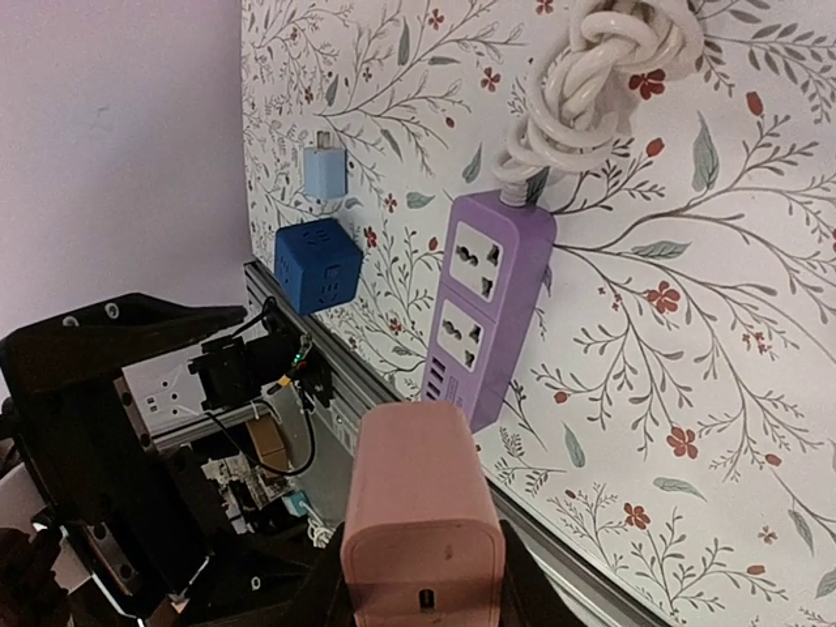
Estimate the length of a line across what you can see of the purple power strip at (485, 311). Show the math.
Actual size ≈ 5.6 cm
Edges: (437, 299), (529, 322)
Size in the image = sqrt((529 - 437)^2 + (322 - 299)^2) = 95 px
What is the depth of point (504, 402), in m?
0.290
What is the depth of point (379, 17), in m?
0.278
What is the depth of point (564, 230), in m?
0.216
